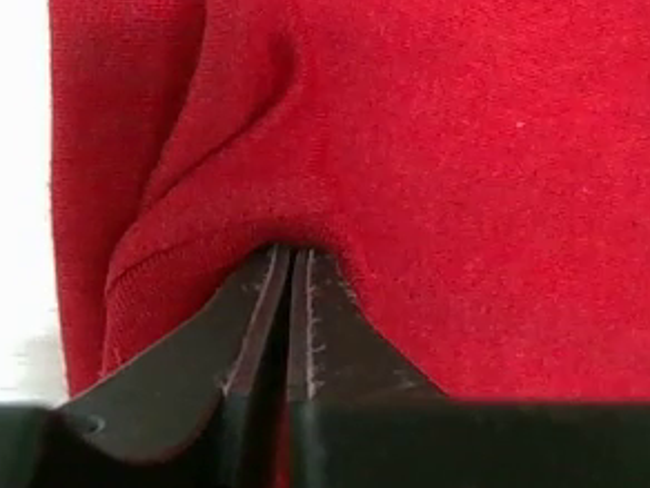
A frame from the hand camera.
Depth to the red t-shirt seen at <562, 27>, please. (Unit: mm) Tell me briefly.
Close to 152 mm.

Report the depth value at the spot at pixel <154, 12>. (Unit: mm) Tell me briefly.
Estimated at 133 mm.

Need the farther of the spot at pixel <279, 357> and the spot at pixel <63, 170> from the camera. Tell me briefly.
The spot at pixel <63, 170> is further.

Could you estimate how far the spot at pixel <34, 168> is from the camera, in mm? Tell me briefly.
I'd say 141 mm.

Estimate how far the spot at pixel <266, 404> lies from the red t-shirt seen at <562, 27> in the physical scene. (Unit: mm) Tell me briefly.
Best guess: 99 mm.

